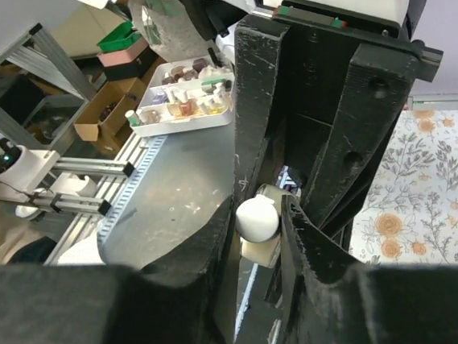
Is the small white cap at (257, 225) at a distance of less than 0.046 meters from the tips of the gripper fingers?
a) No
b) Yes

b)

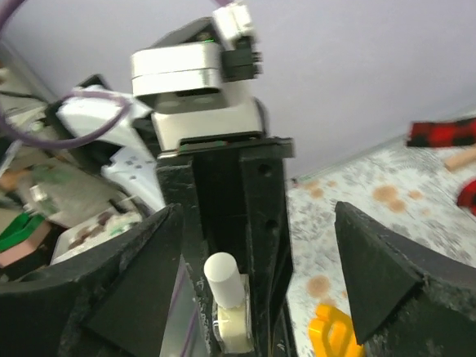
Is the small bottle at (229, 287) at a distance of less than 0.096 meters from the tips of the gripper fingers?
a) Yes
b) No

a)

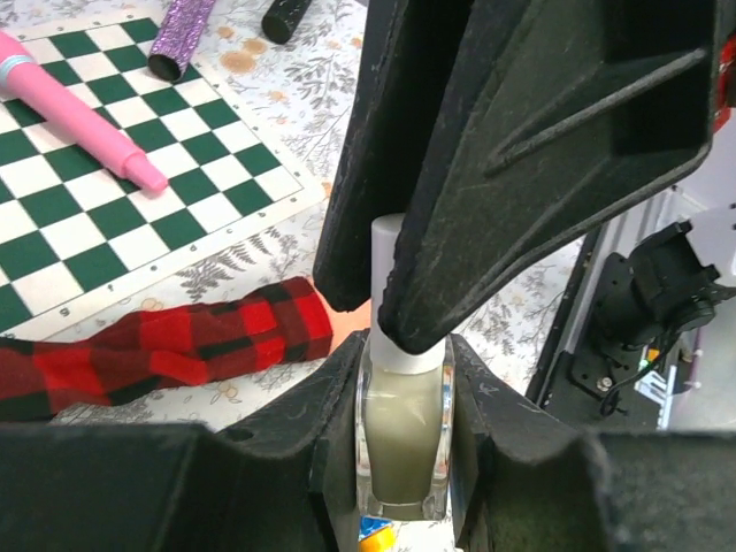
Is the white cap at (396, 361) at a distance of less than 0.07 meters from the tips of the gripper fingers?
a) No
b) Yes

b)

